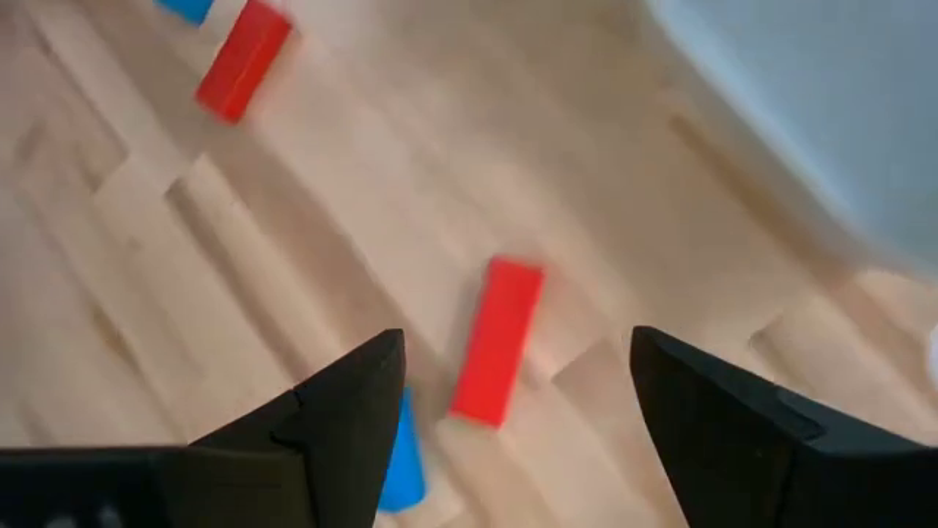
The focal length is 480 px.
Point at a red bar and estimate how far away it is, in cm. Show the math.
Location: (516, 279)
Endpoints: (476, 418), (519, 262)
Apparent size = √((519 - 476)² + (418 - 262)²) = 162 px
Real size ≈ 8.8 cm
Distance = focal length × real size / apparent size = 480 × 8.8 / 162 = 26.1 cm
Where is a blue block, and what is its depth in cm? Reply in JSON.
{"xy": [405, 486], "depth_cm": 25.6}
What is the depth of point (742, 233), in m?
0.244
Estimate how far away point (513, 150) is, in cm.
26.9
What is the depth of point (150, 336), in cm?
32.5
